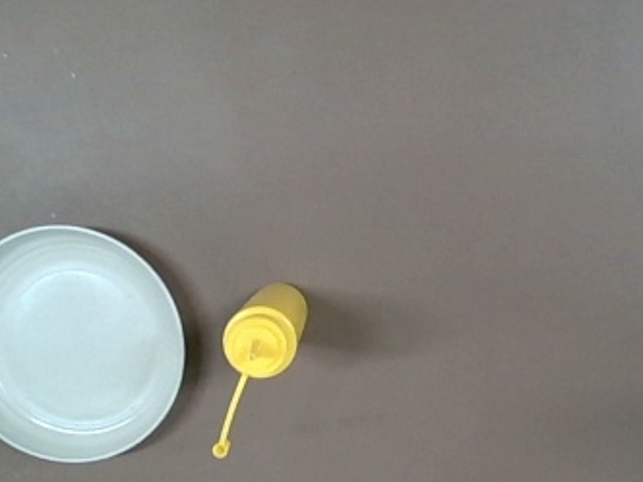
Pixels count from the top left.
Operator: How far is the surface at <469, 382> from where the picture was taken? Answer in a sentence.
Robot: Along the camera's viewing axis, the surface at <469, 382> is 0.614 metres out.
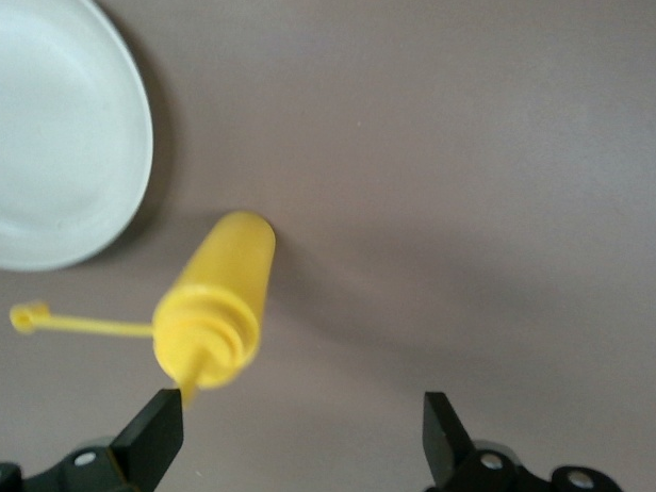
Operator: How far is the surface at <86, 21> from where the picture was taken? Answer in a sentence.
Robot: Along the camera's viewing axis, the surface at <86, 21> is 0.249 metres out.
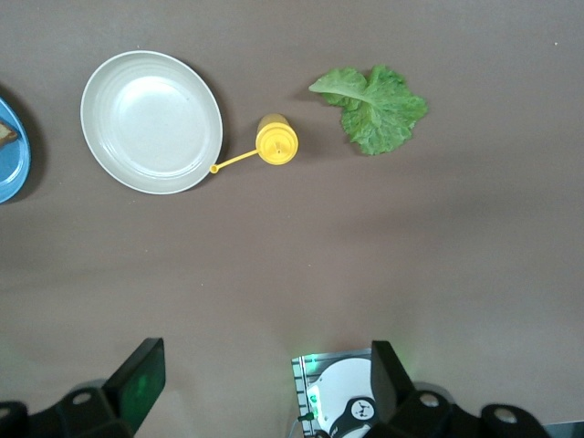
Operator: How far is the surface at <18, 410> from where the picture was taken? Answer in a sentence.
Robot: Along the camera's viewing axis, the surface at <18, 410> is 0.100 metres out.
